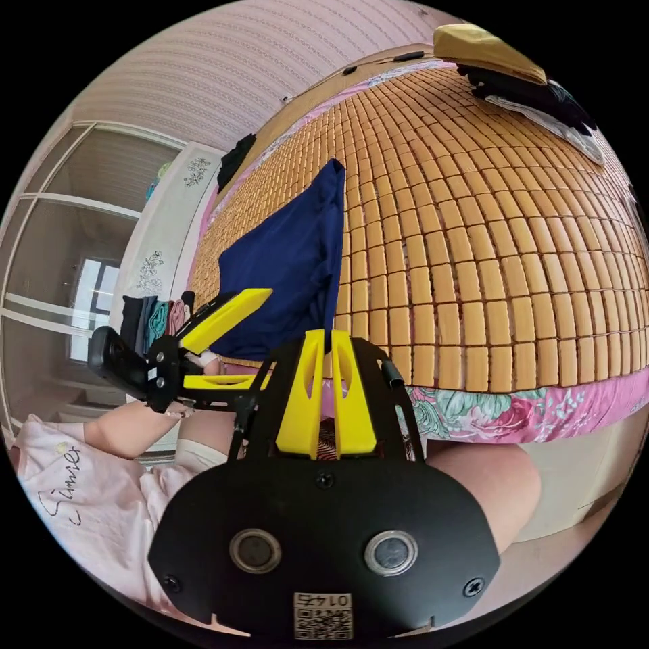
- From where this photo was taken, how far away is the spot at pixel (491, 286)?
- about 0.105m
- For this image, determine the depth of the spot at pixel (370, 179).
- about 0.184m
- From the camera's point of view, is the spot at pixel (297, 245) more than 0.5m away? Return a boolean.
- false
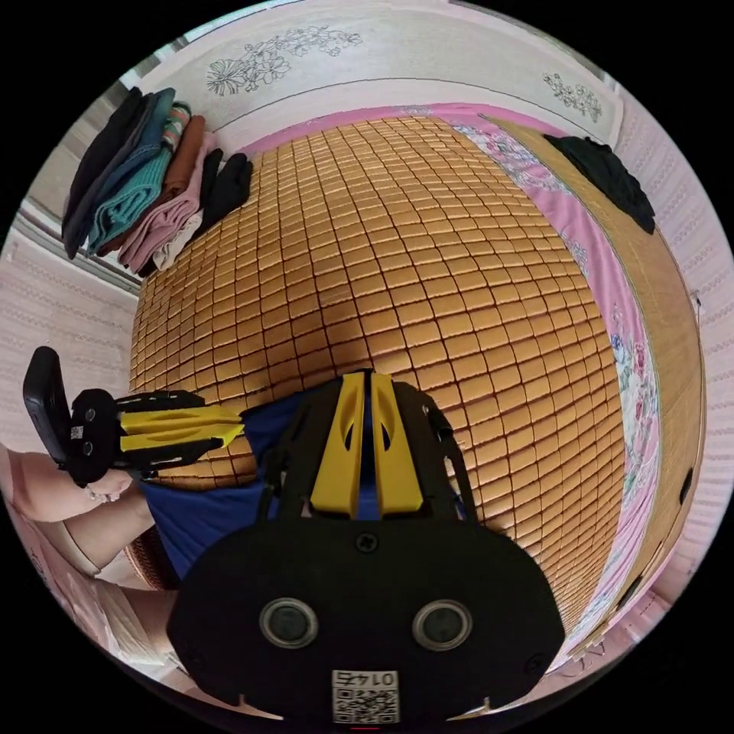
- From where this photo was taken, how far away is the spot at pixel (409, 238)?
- about 0.219m
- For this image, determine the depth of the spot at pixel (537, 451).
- about 0.177m
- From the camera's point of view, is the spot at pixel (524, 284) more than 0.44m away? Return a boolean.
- false
